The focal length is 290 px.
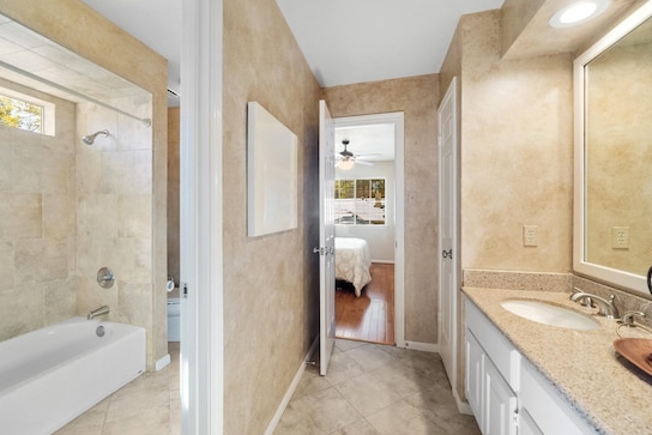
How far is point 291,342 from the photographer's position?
203 centimetres

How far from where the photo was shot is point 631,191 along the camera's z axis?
1388 millimetres

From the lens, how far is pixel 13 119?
1965 millimetres

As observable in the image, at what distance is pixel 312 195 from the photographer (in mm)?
2625

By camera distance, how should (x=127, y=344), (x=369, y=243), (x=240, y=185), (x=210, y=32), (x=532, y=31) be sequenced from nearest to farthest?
(x=210, y=32)
(x=240, y=185)
(x=532, y=31)
(x=127, y=344)
(x=369, y=243)

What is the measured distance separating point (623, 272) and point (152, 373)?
298 cm

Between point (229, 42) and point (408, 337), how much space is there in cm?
274

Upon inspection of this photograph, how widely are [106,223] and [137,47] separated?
140 centimetres

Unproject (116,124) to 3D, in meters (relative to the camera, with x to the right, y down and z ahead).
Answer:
(-1.73, -0.77, 2.23)

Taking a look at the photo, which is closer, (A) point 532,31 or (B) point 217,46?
(B) point 217,46

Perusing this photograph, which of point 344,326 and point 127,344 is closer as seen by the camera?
point 127,344

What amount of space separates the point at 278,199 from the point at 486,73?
149 cm

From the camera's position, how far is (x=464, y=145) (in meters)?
1.84

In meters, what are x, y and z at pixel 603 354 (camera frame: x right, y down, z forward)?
(0.92, 0.46, 1.03)

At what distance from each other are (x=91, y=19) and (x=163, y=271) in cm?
179

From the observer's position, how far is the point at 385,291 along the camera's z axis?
4.61 m

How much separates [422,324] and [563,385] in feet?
6.51

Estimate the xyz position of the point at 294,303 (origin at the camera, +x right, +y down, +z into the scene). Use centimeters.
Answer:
(-24, 63, 208)

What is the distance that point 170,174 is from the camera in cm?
304

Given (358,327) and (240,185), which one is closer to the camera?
(240,185)

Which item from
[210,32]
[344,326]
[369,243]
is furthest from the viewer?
[369,243]

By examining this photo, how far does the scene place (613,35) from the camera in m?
1.43

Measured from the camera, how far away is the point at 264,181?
1433 millimetres
